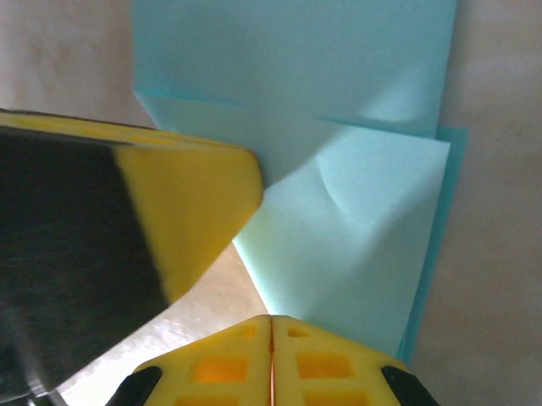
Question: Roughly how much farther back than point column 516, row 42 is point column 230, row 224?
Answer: 0.025m

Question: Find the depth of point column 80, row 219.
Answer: 0.061m

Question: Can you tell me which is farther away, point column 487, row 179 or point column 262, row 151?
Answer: Point column 262, row 151

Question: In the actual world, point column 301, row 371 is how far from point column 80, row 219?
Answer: 0.053m

